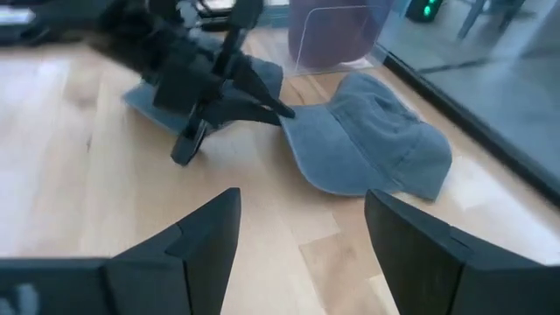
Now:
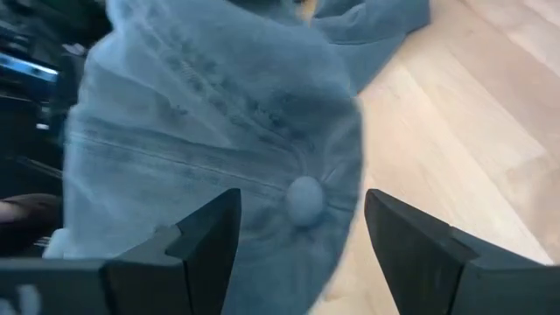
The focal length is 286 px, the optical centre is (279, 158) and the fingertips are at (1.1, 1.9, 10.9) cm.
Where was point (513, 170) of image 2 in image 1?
[316, 241]
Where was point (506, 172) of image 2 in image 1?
[310, 244]
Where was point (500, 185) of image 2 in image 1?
[305, 255]
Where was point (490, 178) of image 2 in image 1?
[299, 247]
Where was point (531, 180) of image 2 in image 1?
[327, 254]
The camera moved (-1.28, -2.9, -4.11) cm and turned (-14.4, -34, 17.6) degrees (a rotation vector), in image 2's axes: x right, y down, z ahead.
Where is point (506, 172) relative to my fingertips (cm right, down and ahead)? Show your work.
Match in image 1: (310, 244)
Lens distortion: small
With the camera's turn undone = (310, 244) rotated by (14.4, 34, -17.6) degrees = (535, 135)
Shift in y = 135 - 172 = -37 px
Pixels from centre = 135 - 158 = -23 px
Depth = (focal length * move down - pixels from centre * move ahead) / shift = (286 * (-2.9) - (-23) * (-4.11)) / (-37) = (-829.4 - 94.53) / (-37) = -923.93 / (-37) = 25.0 cm
Right of the camera ~ 20.1 cm
Down from the camera ~ 1.2 cm
Offset = (right, down, depth) - fingertips = (20.1, 1.2, 25.0) - (1.1, 1.9, 10.9) = (19.0, -0.7, 14.1) cm
Between the fingers? no
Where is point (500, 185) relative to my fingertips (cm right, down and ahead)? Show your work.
Match in image 1: (305, 255)
Lens distortion: small
With the camera's turn undone = (305, 255) rotated by (14.4, 34, -17.6) degrees = (530, 150)
Shift in y = 150 - 185 = -35 px
Pixels from centre = 150 - 158 = -8 px
Depth = (focal length * move down - pixels from centre * move ahead) / shift = (286 * (-2.9) - (-8) * (-4.11)) / (-35) = (-829.4 - 32.88) / (-35) = -862.28 / (-35) = 24.6 cm
Right of the camera ~ 19.3 cm
Down from the camera ~ 2.4 cm
Offset = (right, down, depth) - fingertips = (19.3, 2.4, 24.6) - (1.1, 1.9, 10.9) = (18.2, 0.5, 13.7) cm
Between the fingers? no
